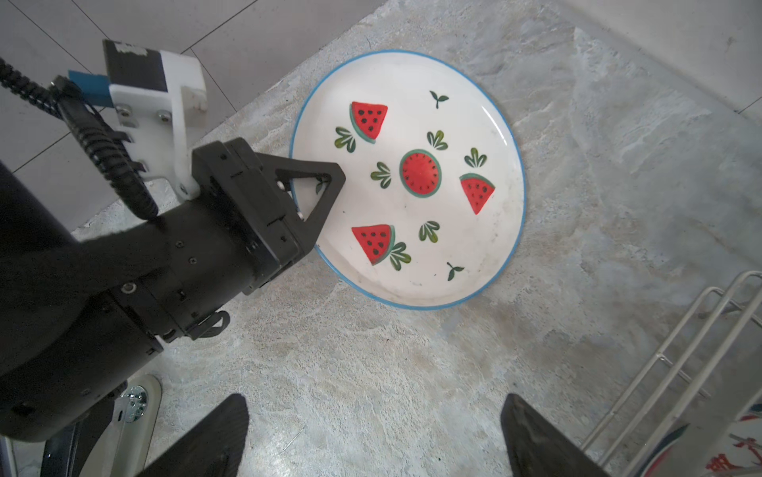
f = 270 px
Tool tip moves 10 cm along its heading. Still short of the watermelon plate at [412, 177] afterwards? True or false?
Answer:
True.
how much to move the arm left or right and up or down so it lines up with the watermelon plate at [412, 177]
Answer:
Right: 4.3 cm, then up: 4.0 cm.
